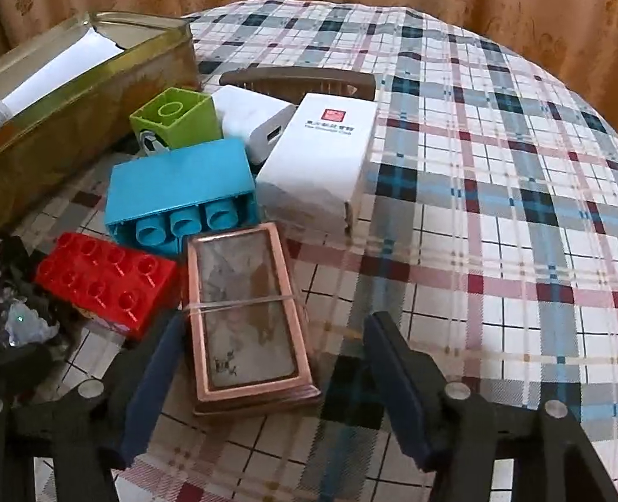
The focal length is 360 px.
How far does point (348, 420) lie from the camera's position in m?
0.112

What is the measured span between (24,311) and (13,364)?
22 mm

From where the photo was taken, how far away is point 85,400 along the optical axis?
0.068 meters

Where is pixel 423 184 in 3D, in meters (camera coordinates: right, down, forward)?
(0.060, -0.034, 0.180)

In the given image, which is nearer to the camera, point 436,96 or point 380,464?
point 380,464

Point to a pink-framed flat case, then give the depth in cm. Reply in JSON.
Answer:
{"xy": [247, 319], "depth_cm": 11.9}

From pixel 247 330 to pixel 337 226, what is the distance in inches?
2.33

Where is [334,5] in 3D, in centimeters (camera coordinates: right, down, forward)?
(3.6, -27.6, 34.1)

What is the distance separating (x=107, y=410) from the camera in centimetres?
6.8

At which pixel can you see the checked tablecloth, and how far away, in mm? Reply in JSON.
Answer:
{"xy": [503, 231], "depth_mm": 159}

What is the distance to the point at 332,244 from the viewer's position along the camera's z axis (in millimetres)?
159

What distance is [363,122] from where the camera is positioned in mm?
171

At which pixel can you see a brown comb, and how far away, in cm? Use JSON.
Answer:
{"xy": [297, 78], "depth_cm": 20.5}

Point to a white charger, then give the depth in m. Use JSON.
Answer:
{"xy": [253, 119], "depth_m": 0.180}

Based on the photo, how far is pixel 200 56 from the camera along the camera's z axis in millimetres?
282

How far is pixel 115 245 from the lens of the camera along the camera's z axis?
0.134 m

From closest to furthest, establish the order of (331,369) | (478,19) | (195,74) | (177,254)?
(331,369)
(177,254)
(195,74)
(478,19)

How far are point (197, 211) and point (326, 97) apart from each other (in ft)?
0.323

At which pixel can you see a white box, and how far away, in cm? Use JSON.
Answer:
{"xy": [321, 160], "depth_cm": 15.4}

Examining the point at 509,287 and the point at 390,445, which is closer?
the point at 390,445

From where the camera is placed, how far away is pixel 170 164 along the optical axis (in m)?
0.146

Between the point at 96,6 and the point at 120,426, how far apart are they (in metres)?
0.899
